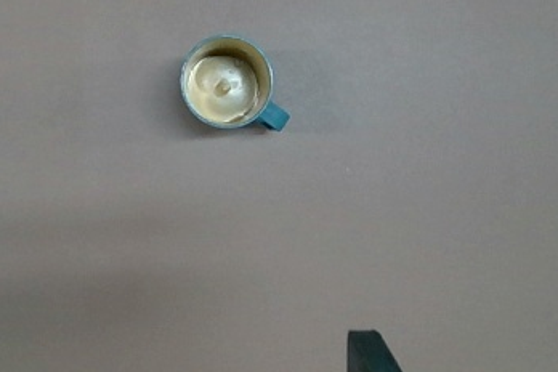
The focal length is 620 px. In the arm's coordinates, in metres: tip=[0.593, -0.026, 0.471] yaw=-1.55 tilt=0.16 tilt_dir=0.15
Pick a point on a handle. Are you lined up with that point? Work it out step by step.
Handle: at (274, 116)
Going straight down, the gripper lands at: (201, 196)
Gap right in the picture ≈ 0.073 m
Gap up in the picture ≈ 0.079 m
Picture right, in the arm's axes = (cos(yaw), sin(yaw)) = (cos(-1.55), sin(-1.55)) = (0.021, -1.000)
Picture up, in the arm's axes = (-sin(yaw), cos(yaw)) = (1.000, 0.021)
Move = gap right · picture right + gap up · picture up = 0.073 · (0.021, -1.000) + 0.079 · (1.000, 0.021) = (0.081, -0.071) m
New position = tip + move = (0.593, -0.026) + (0.081, -0.071) = (0.674, -0.097) m
Length of the move = √(0.081² + (-0.071)²) = 0.108 m
Lined up (within 0.02 m)? 0.108 ≥ 0.02, so no
